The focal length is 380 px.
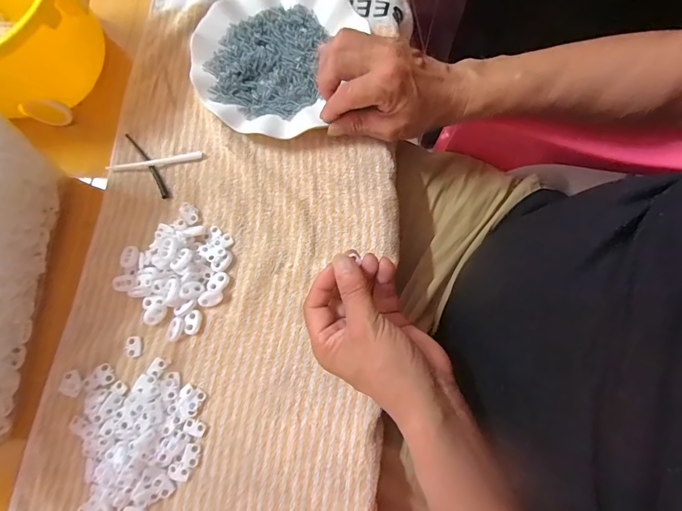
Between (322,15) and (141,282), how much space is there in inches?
13.11

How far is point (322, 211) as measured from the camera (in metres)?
0.368

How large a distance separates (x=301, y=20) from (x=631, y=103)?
0.333 m

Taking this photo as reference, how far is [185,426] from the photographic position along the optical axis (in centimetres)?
32.1

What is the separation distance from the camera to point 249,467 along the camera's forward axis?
12.45 inches

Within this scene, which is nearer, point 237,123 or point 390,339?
point 390,339

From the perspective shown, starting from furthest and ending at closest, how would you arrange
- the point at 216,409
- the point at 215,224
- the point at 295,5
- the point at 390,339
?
1. the point at 295,5
2. the point at 215,224
3. the point at 216,409
4. the point at 390,339

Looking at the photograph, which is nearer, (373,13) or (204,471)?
(204,471)

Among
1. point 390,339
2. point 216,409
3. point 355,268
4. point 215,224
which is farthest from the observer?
point 215,224

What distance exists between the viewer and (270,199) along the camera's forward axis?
0.371 meters

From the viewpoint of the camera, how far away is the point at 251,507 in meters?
0.309

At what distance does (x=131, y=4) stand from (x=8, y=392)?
1.417 feet

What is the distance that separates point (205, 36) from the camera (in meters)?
0.396

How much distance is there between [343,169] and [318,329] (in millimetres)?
166

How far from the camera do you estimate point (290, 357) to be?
13.25 inches

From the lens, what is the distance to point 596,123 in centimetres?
37.1

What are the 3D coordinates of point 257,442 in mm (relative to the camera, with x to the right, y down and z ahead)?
(-72, 160, 321)

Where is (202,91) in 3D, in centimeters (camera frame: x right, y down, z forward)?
(-14.0, -16.6, 38.1)

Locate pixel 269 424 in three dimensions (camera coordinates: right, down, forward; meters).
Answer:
(-0.061, 0.146, 0.324)

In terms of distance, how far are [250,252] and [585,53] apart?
0.357 metres

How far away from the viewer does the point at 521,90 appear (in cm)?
34.8

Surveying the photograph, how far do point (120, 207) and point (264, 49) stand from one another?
0.220 metres
